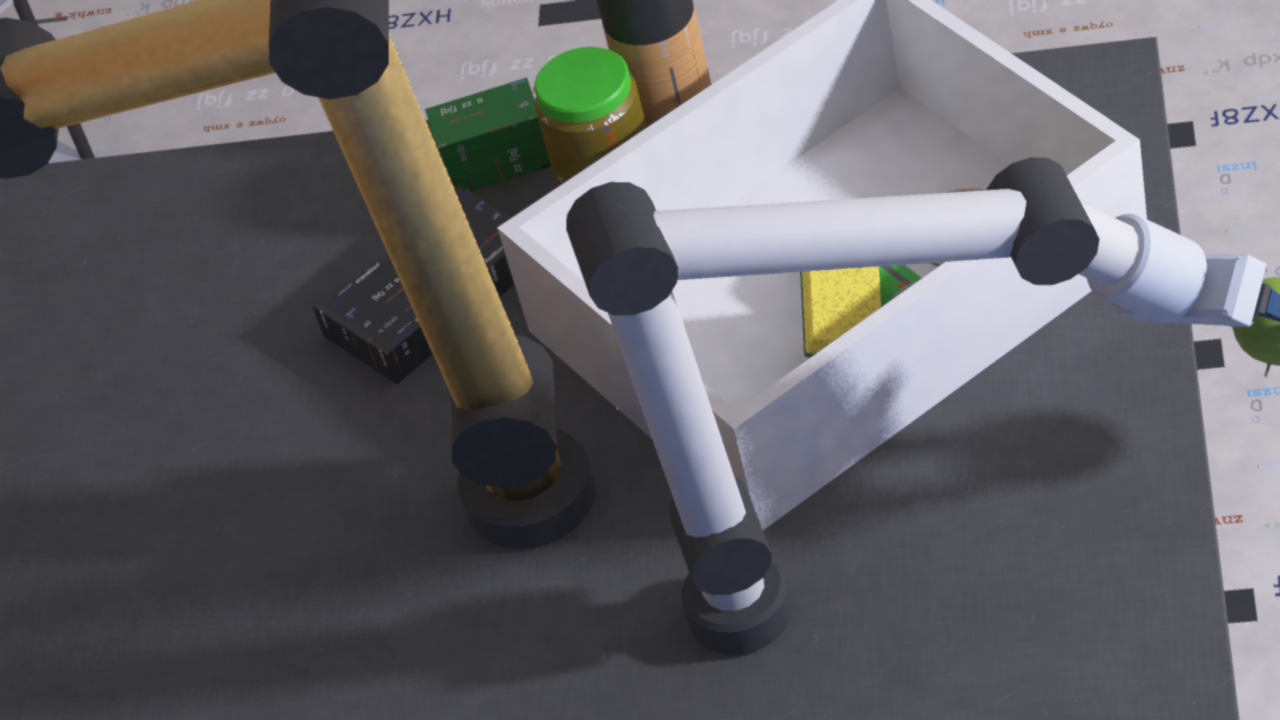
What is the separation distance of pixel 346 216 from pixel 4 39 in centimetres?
49.5

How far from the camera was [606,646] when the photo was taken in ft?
7.515

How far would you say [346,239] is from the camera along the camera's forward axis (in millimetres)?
2634

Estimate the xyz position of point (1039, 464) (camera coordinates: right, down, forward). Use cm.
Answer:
(29.9, 7.8, 233.2)

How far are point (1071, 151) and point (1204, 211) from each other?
121.7cm

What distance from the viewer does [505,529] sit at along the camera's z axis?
2.349 m

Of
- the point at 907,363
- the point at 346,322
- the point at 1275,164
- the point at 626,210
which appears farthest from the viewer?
the point at 1275,164

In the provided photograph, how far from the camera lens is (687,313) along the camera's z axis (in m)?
2.499

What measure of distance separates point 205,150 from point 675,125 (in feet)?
1.599

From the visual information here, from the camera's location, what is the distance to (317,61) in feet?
6.589

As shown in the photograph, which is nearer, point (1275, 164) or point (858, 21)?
point (858, 21)

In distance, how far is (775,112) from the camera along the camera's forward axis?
2.548 m

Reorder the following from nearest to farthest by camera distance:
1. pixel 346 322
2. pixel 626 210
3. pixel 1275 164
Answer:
pixel 626 210 < pixel 346 322 < pixel 1275 164

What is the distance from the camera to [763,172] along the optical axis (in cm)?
257.9

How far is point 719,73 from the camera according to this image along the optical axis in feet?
12.902

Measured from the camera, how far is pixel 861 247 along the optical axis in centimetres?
202.8

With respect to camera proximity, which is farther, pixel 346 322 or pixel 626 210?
pixel 346 322

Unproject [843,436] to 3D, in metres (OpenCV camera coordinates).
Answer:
(0.153, 0.057, 2.338)

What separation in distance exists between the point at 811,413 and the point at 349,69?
1.576ft

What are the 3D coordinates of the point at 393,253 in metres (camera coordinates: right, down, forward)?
(-0.172, -0.074, 2.170)

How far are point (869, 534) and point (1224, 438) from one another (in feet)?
3.835

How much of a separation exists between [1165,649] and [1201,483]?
0.153 metres

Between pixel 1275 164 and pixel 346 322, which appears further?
pixel 1275 164
